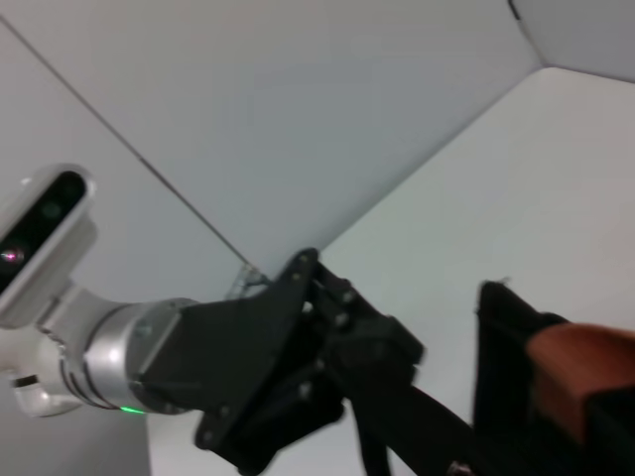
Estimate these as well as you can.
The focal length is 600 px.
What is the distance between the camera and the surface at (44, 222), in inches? 10.4 inches or so.
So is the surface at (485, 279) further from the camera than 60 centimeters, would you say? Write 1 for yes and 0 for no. 0
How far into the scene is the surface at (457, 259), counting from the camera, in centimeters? About 53.4 centimeters from the camera.
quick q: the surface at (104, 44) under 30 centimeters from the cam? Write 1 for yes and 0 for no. 0
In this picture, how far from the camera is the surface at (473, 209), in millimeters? Its depth is about 569 millimeters.
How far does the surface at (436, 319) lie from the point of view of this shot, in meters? Its depth is about 0.497 meters.
